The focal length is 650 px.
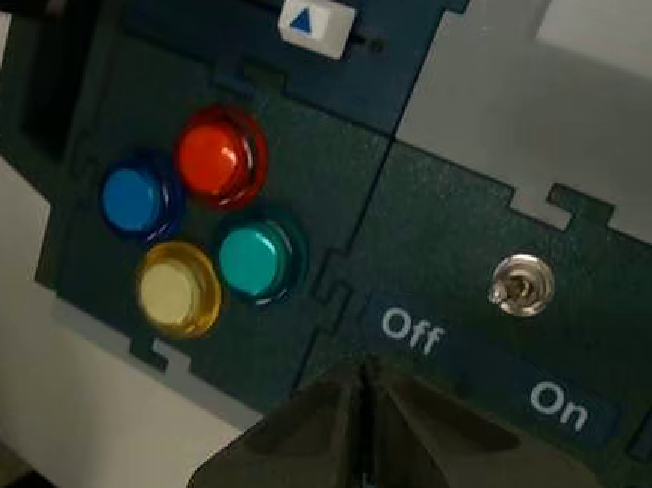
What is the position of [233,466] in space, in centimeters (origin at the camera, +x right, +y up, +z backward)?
(-1.2, -2.9, -8.3)

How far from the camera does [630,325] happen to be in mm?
169

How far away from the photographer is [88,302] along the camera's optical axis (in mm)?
233

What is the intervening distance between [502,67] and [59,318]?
0.178 metres

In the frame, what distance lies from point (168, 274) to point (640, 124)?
0.144m

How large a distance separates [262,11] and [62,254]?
0.114 meters

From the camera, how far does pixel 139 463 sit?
1.133ft

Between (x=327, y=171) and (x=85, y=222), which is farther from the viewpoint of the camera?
(x=85, y=222)

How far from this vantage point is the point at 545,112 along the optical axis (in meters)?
0.171

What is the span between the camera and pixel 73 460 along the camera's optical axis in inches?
14.32

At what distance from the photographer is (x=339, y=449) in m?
0.089

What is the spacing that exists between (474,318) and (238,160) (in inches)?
3.31

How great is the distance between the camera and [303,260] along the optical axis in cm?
19.9

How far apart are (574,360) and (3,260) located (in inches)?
12.37

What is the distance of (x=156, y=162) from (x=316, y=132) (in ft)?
0.185

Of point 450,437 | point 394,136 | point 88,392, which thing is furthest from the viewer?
point 88,392

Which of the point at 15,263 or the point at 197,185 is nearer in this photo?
the point at 197,185

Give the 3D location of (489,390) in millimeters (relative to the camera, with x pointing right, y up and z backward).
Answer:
(47, -42, -184)

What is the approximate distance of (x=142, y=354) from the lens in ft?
0.747

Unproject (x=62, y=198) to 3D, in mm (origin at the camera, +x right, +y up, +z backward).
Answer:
(-95, 16, -231)

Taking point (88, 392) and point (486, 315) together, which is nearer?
point (486, 315)

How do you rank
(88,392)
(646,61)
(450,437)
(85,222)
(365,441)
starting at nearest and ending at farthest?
(450,437) < (365,441) < (646,61) < (85,222) < (88,392)

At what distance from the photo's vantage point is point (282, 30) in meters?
0.180
